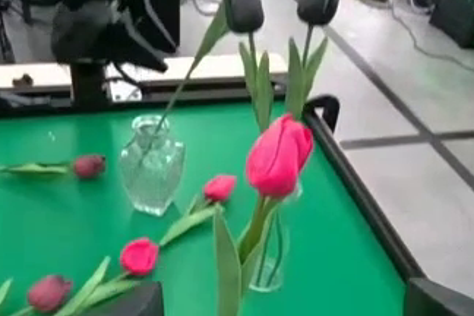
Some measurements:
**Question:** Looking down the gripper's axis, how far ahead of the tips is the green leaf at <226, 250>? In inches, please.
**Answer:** roughly 6.5 in

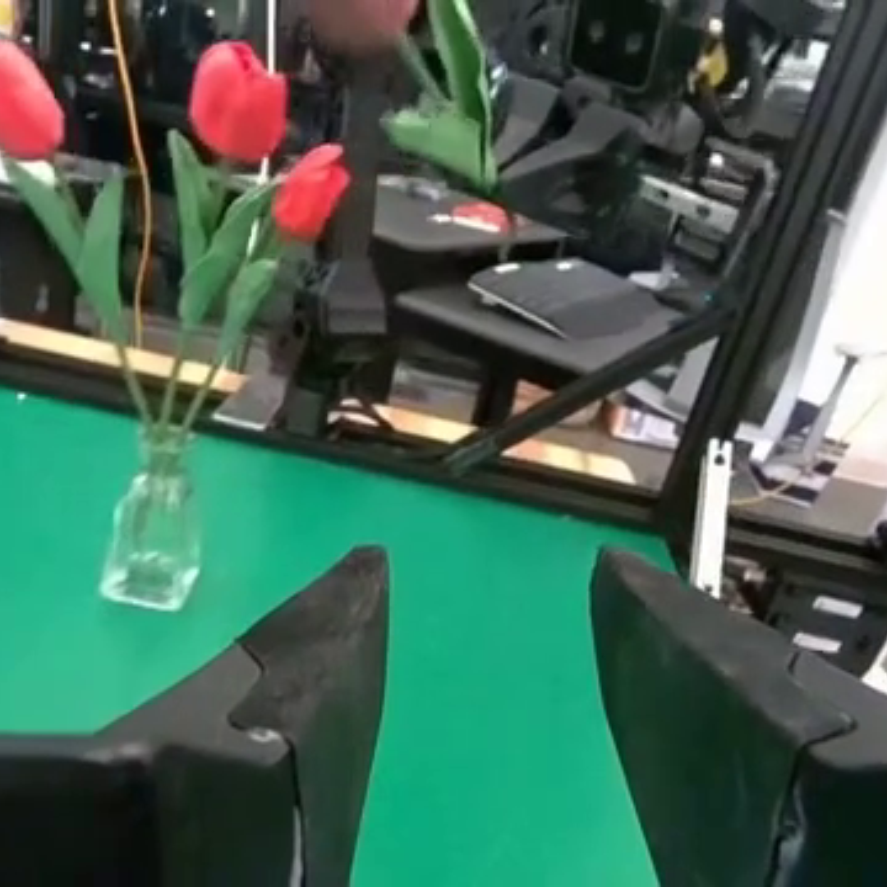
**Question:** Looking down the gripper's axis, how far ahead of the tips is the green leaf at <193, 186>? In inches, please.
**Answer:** roughly 11.3 in

